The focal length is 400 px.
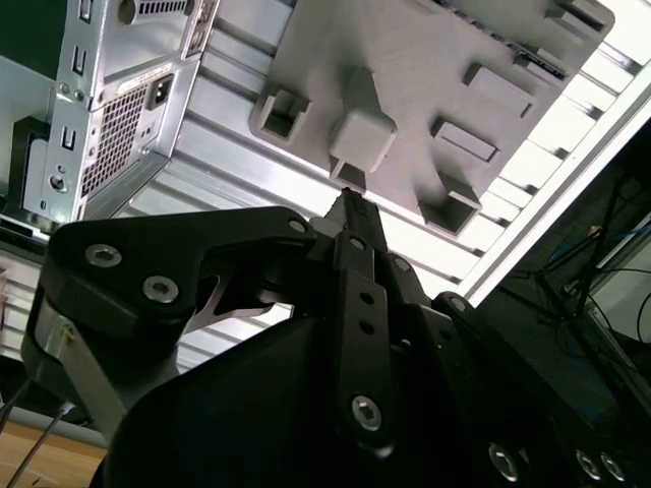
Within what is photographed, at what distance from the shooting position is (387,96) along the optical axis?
328 millimetres

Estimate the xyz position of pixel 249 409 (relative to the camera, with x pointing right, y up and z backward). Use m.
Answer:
(-0.012, -0.027, -0.063)

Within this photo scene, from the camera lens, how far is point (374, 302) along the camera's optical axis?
93 millimetres

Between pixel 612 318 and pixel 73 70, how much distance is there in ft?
5.321

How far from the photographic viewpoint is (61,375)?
81 mm

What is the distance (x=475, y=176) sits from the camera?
1.186 ft

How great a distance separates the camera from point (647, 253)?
1193 mm

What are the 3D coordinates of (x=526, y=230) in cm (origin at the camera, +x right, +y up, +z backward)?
(20.0, 1.1, -39.7)

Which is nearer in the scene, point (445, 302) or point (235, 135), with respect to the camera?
point (445, 302)

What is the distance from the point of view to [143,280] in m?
0.076

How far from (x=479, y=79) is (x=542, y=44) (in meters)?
0.053

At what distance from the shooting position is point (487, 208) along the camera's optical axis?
38.6cm

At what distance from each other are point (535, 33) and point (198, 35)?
0.250 metres

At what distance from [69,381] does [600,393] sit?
7.038ft

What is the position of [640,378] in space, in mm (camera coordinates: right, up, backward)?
(858, -373, -1081)

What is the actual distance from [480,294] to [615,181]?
1071mm

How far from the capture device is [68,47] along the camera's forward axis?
16.6cm

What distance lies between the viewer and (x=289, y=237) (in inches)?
4.28

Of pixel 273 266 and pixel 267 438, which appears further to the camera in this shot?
pixel 273 266

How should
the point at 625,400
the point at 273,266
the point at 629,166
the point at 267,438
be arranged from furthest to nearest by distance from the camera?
the point at 629,166 > the point at 625,400 > the point at 273,266 > the point at 267,438

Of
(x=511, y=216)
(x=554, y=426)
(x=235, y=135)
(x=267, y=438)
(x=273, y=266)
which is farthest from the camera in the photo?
(x=511, y=216)

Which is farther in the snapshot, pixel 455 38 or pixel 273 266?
pixel 455 38

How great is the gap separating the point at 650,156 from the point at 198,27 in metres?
1.309
